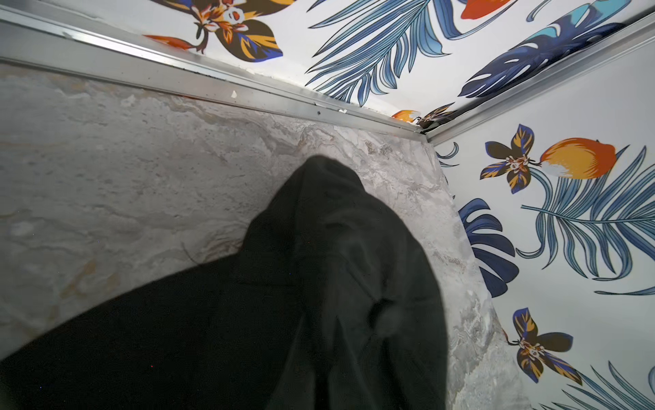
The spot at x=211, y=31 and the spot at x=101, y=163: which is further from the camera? the spot at x=211, y=31
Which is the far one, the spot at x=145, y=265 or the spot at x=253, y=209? the spot at x=253, y=209
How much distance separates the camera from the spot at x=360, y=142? 296 mm
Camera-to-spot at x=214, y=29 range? 180 mm
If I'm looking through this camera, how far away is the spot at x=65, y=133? 107 mm
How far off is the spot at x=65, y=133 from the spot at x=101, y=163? 18 mm
